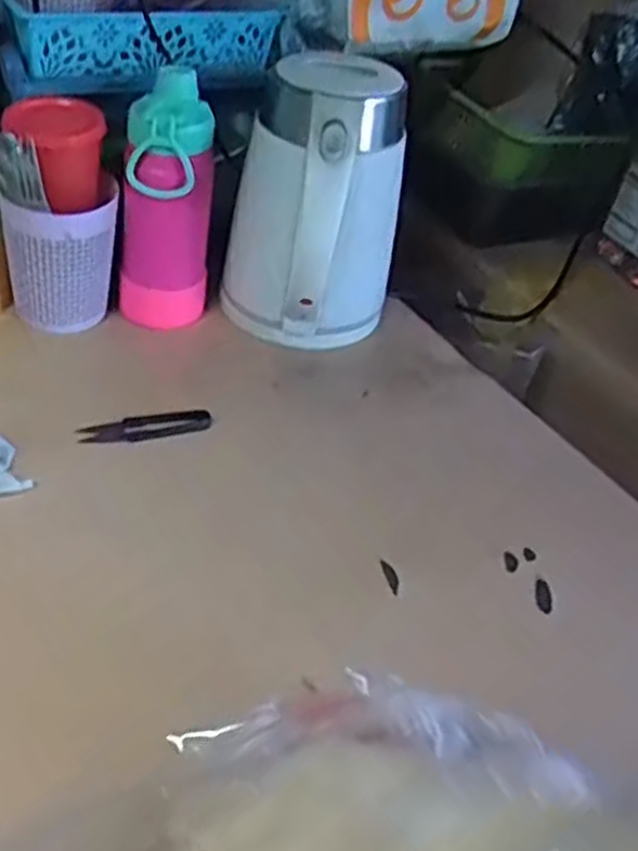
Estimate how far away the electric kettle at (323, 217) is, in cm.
71.5
